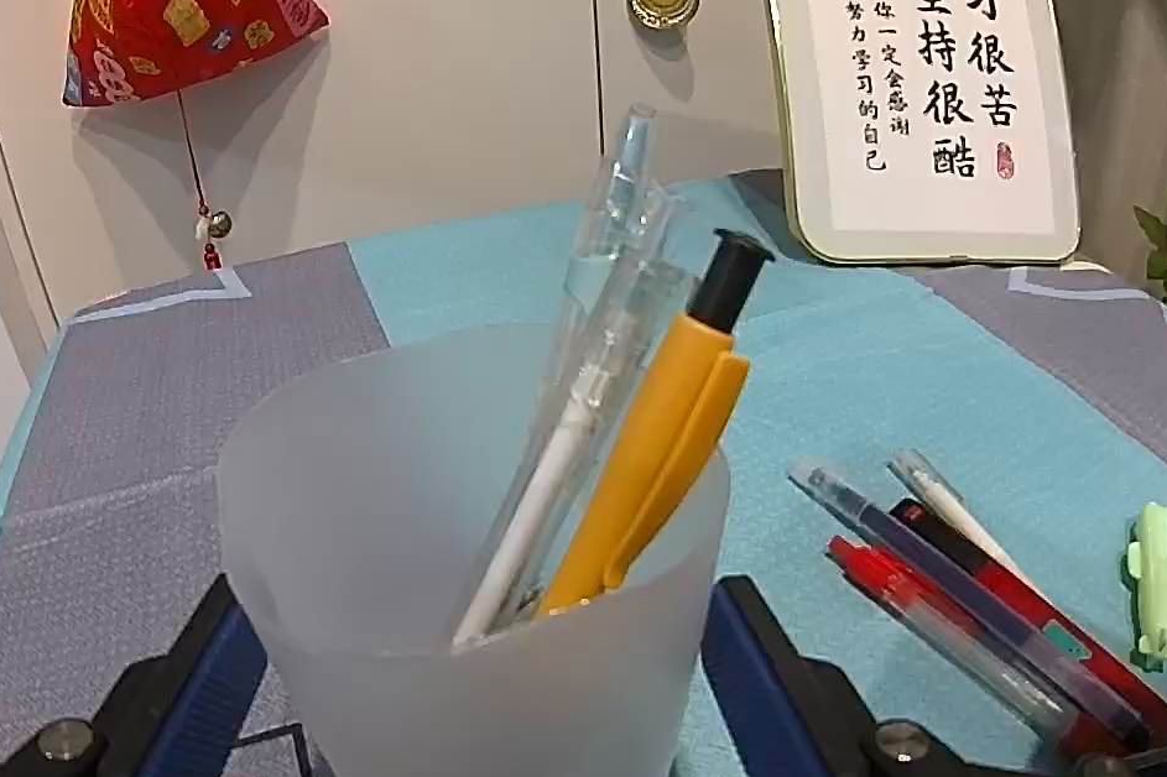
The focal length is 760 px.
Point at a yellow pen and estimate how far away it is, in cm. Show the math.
Location: (678, 413)
Endpoints: (626, 414), (710, 454)
Size in the image = √((710 − 626)² + (454 − 414)²) = 93 px
Actual size ≈ 1.3 cm
Distance from the camera = focal length × actual size ÷ size in the image = 760 × 1.3 ÷ 93 = 10.6 cm
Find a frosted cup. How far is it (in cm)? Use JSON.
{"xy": [506, 765], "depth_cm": 9.2}
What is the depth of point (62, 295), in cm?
59.3
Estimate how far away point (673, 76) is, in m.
0.632
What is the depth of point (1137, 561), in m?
0.168
